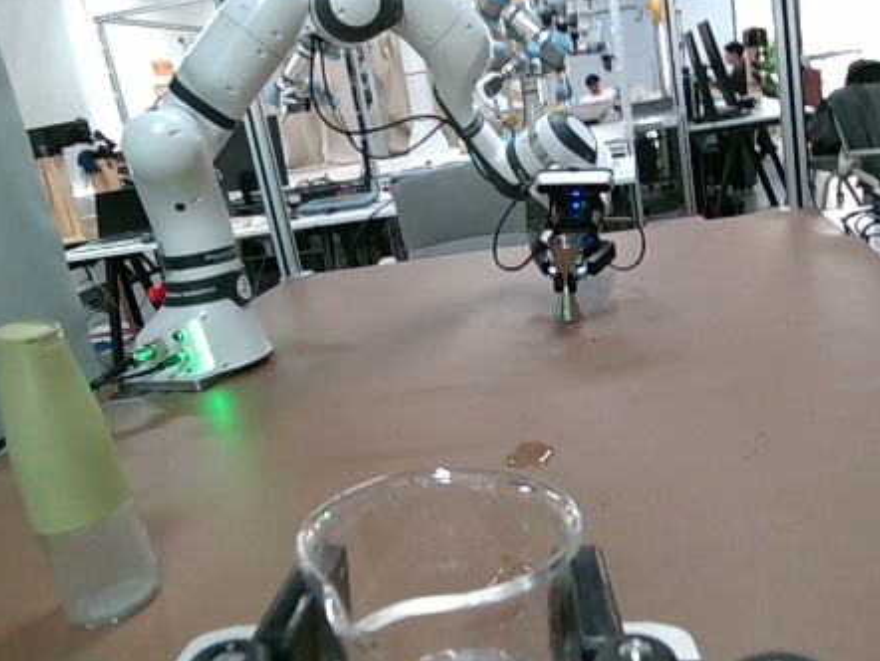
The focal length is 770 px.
Prompt: If the bottle seen at (64, 454) were moved to exactly where the cup seen at (440, 570) is, would it look smaller in the photo?
Response: no

Prompt: Scanning the image column by column from right to left, which do you reach first, the bottle seen at (64, 454) or the cup seen at (440, 570)?
Response: the cup

Prompt: To bring the bottle seen at (64, 454) to the middle of the view, should the image content be dragged right or left?
Response: right

Prompt: Does the cup seen at (440, 570) fall short of being as far from the camera as the bottle seen at (64, 454)?
Response: yes

